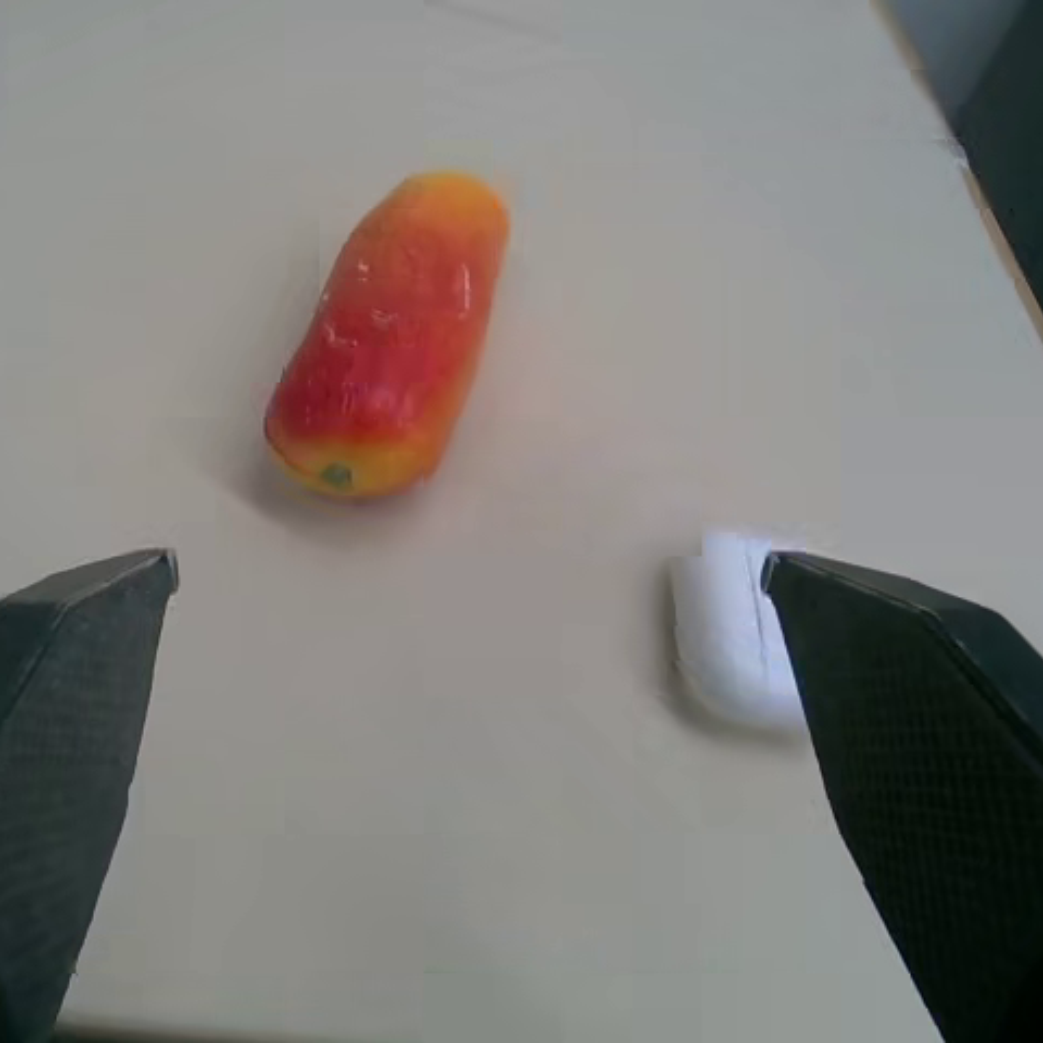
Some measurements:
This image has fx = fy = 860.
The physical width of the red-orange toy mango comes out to 4.8cm.
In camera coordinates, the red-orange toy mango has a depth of 22.7cm.
